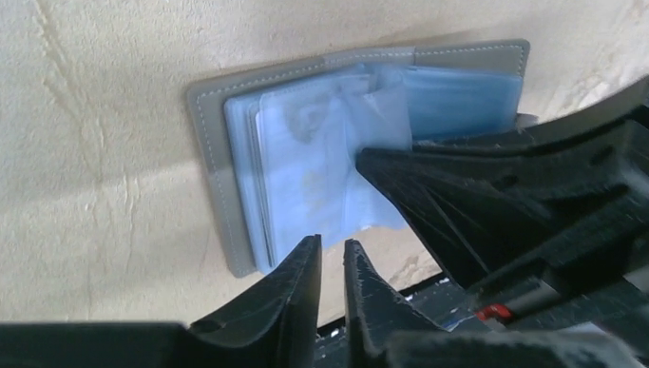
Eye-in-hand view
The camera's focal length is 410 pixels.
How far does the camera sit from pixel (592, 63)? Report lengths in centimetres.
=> Around 26.9 centimetres.
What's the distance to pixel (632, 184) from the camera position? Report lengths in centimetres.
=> Around 10.0 centimetres.
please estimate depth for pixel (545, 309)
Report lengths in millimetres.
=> Around 137 millimetres.
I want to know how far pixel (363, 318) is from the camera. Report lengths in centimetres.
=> Around 7.9 centimetres.
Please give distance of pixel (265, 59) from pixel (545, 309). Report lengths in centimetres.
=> Around 14.0 centimetres.
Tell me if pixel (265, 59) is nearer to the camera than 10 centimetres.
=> No.
